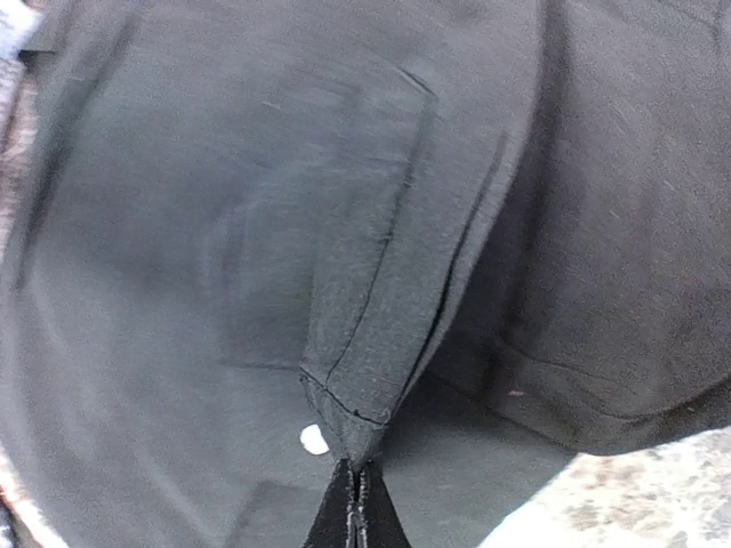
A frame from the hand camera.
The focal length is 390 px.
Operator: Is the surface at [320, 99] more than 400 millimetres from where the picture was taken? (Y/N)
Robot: N
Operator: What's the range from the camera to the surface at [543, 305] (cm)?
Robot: 12.6 centimetres.
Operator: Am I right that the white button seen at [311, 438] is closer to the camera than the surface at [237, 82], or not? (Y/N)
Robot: Y
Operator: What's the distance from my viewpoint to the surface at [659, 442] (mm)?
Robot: 107 millimetres.
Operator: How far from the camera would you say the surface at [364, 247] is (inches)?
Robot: About 5.8 inches.
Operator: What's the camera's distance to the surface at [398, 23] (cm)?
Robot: Estimated at 15.6 centimetres.
